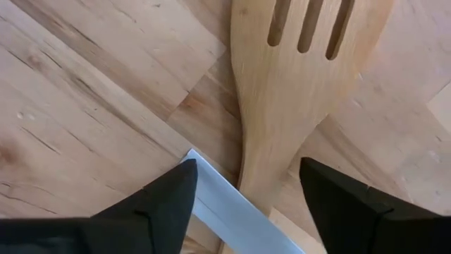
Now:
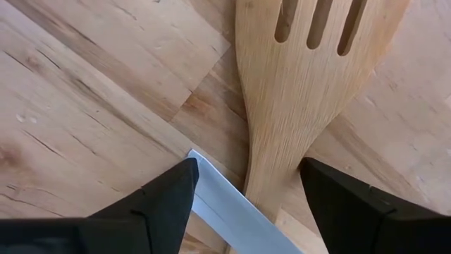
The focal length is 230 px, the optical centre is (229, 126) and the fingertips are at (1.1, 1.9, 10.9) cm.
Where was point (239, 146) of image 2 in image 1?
[233, 144]
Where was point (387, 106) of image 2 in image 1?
[373, 108]
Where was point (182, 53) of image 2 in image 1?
[180, 56]
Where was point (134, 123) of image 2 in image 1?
[131, 122]
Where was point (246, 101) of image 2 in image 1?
[240, 102]
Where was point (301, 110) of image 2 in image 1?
[293, 111]
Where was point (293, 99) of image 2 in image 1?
[285, 100]
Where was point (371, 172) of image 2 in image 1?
[359, 172]
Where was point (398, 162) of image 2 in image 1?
[384, 163]
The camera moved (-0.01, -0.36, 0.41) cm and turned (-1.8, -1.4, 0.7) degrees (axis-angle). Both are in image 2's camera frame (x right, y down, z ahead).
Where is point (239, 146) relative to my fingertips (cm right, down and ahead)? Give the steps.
Match in image 1: (233, 144)
Lens distortion: small
With the camera's turn undone = (233, 144) rotated by (1.8, 1.4, -0.7) degrees = (239, 137)
Parallax in y = 137 − 146 = -9 px, too small to triangulate
Depth by eye ≈ 10.5 cm
Right of the camera = (x − centre x) × depth / focal length = (239 − 229) × 10.5 / 230 = 0.5 cm
Down from the camera = (y − centre y) × depth / focal length = (146 − 126) × 10.5 / 230 = 0.9 cm
From the fingertips = (right, down, depth) − fingertips = (0.5, 0.9, 10.5) − (1.1, 1.9, 10.9) = (-0.6, -1.0, -0.4) cm
Between the fingers? maybe
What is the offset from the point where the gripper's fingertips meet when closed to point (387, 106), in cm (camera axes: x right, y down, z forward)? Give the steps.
Match in image 1: (373, 108)
Lens distortion: small
With the camera's turn undone = (373, 108) rotated by (1.8, 1.4, -0.7) degrees = (381, 99)
Parallax in y = 99 − 106 = -7 px, too small to triangulate
Depth by eye ≈ 10.1 cm
Right of the camera = (x − centre x) × depth / focal length = (387 − 229) × 10.1 / 230 = 6.9 cm
Down from the camera = (y − centre y) × depth / focal length = (106 − 126) × 10.1 / 230 = -0.9 cm
From the fingertips = (right, down, depth) − fingertips = (6.9, -0.9, 10.1) − (1.1, 1.9, 10.9) = (5.8, -2.8, -0.8) cm
Between the fingers? no
